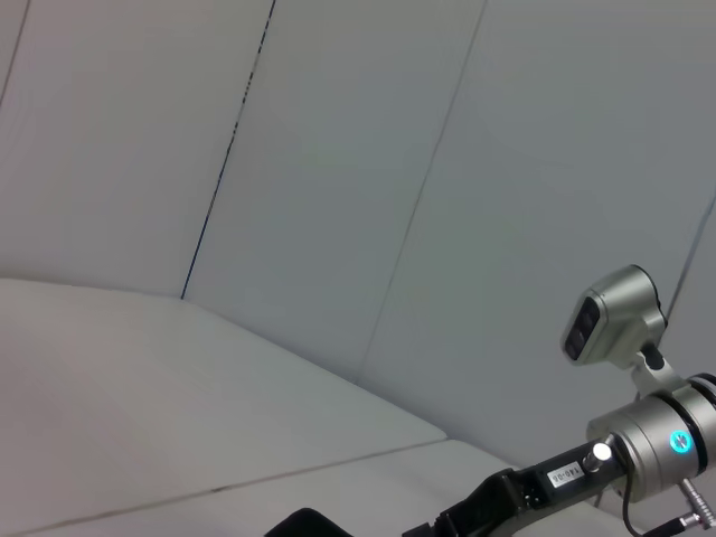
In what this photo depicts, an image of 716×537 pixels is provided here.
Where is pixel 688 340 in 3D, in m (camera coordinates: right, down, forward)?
(0.404, 0.081, 0.824)

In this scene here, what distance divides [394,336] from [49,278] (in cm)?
51.9

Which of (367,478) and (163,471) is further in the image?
(367,478)

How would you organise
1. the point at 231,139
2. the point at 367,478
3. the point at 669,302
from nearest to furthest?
the point at 367,478, the point at 669,302, the point at 231,139

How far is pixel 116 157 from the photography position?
3.456 feet

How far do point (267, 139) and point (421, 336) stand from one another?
441 millimetres

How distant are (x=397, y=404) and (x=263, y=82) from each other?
59.7cm

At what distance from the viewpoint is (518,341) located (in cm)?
92.9

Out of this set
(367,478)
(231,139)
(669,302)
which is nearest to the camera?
(367,478)

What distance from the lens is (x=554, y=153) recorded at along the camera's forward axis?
92.8cm

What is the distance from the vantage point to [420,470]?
0.77 metres

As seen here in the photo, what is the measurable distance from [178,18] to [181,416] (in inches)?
26.66

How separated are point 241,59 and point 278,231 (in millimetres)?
303

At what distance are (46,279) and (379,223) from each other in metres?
0.50

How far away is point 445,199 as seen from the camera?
1004 millimetres

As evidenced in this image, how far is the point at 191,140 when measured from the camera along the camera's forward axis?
1149 millimetres

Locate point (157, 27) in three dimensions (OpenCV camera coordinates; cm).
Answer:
(-29.5, -37.5, 104.8)

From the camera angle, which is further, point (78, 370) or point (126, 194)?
point (126, 194)

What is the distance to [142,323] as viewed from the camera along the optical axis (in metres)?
0.96

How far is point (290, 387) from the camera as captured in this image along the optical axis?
2.949ft

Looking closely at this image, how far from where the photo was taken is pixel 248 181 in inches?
46.77

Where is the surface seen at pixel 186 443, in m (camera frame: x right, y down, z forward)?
(-0.148, 0.153, 0.615)

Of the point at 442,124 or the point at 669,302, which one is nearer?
the point at 669,302
